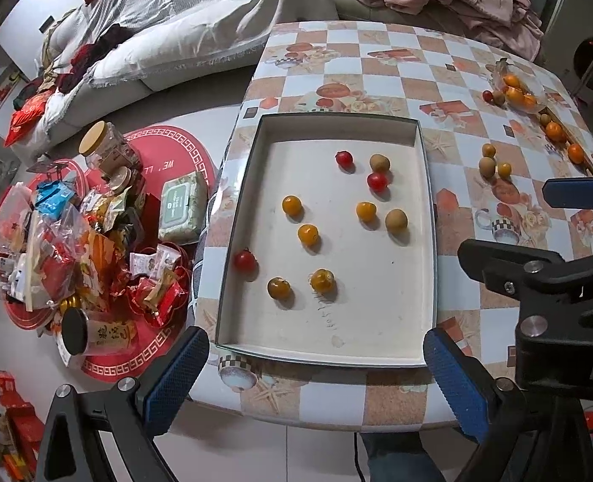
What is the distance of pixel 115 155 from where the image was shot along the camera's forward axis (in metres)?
0.556

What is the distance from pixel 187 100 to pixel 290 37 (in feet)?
3.468

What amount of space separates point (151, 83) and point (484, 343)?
63.84 inches

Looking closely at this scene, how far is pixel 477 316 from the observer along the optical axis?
230mm

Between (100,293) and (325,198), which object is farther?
(100,293)

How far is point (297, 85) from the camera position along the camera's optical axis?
1.254 ft

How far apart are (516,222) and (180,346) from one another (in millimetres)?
379

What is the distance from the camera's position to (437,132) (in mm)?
313

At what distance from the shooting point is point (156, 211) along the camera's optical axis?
53.7 cm

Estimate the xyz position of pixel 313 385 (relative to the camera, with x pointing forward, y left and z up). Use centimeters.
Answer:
(23.4, -1.5, -14.6)

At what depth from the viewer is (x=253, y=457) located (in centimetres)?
66.0

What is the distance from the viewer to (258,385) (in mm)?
243

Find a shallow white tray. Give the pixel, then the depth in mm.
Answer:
(430, 235), 241 mm

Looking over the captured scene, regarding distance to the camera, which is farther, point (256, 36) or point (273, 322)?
point (256, 36)

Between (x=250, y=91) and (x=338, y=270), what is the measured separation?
343mm

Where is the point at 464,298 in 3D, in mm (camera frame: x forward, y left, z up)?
(240, -186, -63)

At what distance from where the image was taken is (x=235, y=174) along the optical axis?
1.111 feet

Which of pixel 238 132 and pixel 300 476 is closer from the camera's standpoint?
pixel 238 132
